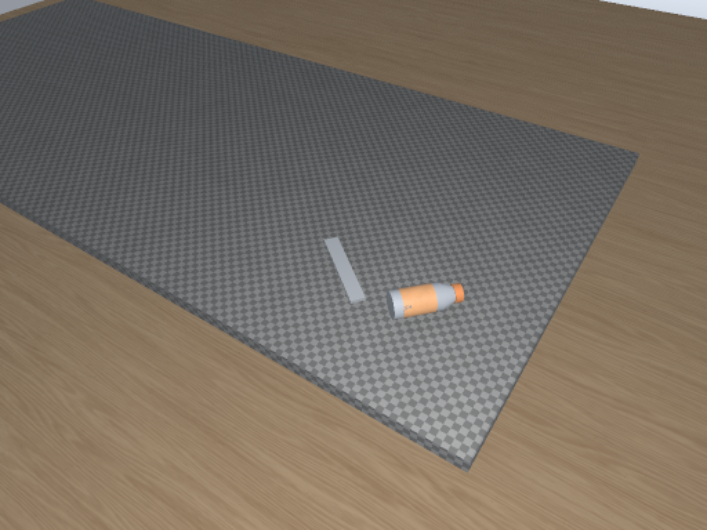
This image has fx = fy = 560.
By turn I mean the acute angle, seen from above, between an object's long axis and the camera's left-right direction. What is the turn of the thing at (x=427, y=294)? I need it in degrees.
13
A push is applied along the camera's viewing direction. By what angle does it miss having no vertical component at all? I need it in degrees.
43
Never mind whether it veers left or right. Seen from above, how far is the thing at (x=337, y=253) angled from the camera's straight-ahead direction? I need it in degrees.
17
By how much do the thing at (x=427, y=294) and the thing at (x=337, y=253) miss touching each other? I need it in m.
0.036
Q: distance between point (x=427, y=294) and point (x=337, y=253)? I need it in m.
0.199
